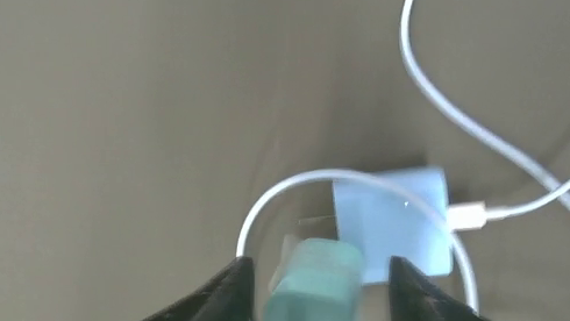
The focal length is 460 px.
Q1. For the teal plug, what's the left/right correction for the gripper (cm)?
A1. left: 0.2

